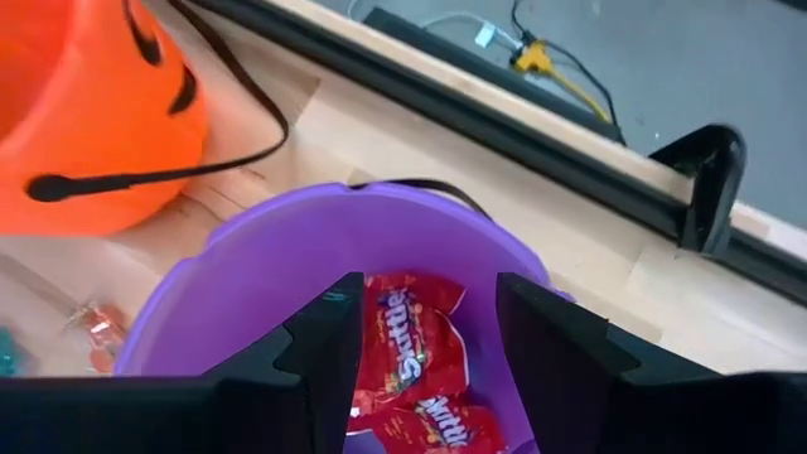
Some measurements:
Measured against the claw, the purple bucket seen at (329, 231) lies left.
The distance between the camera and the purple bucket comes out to 16.8 cm.
